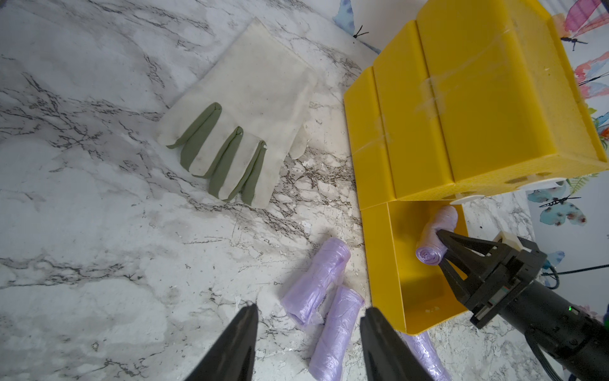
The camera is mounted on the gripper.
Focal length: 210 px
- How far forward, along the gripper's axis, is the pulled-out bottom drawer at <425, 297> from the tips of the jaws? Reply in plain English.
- For the fingertips to be even with the pulled-out bottom drawer at <425, 297>, the arm must advance 18.7 cm.
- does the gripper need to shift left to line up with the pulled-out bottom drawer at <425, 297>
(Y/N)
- N
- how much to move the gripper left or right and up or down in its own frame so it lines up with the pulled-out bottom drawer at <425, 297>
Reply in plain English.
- The alignment correction needed for the pulled-out bottom drawer at <425, 297> in the gripper's frame is 20.1 cm to the right and 22.1 cm down.
